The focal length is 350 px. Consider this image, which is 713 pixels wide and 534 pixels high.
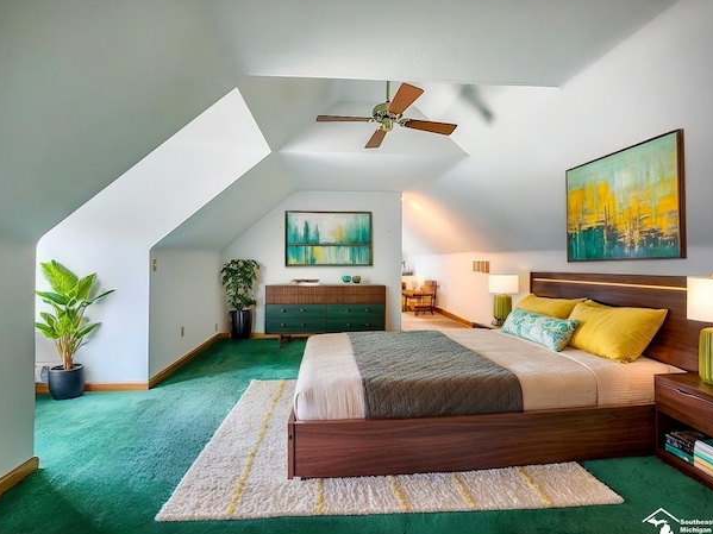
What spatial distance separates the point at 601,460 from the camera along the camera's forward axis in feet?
7.15

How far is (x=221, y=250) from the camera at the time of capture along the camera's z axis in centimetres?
575

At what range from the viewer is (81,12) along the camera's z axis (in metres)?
1.28

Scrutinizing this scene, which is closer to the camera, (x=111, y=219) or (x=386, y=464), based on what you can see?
(x=386, y=464)

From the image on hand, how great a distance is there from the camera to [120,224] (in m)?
3.45

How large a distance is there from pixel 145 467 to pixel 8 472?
2.26 ft

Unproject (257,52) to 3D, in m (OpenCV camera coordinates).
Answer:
(-0.57, -1.24, 2.02)

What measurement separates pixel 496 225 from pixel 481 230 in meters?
0.52

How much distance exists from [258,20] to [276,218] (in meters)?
4.18

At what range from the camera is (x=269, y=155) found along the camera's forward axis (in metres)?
3.74

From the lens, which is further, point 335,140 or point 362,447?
point 335,140

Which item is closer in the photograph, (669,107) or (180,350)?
(669,107)

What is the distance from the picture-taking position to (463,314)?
6885 mm

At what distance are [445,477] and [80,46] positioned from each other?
270cm

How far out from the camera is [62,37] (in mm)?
1296

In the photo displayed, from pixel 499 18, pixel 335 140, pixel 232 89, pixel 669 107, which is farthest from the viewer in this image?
pixel 335 140

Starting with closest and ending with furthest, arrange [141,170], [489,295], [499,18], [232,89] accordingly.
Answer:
[499,18] < [232,89] < [141,170] < [489,295]

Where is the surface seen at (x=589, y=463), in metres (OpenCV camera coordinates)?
(1.43, 1.21, 2.16)

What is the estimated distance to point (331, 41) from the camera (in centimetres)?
191

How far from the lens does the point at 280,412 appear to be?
293 cm

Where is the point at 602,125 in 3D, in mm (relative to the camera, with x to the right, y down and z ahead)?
(1747, -1005, 2486)

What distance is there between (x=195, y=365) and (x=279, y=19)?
153 inches

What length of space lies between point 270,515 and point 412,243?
7.91m
